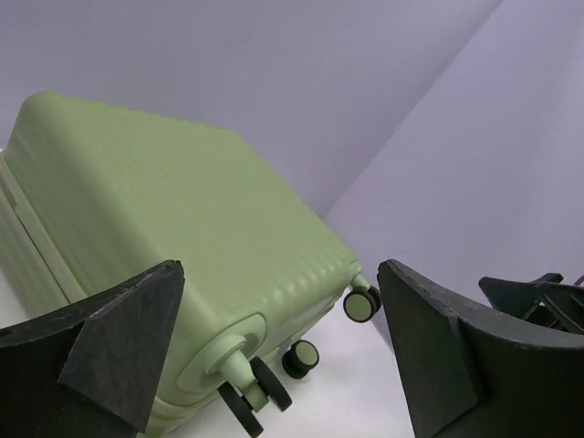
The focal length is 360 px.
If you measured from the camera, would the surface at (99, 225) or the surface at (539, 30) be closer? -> The surface at (99, 225)
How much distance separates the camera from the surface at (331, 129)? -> Roughly 39.5 in
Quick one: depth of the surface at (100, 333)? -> Roughly 3.4 in
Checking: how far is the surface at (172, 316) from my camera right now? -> Roughly 5.4 in
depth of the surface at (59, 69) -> Roughly 25.0 in
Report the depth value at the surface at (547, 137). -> Roughly 31.8 in
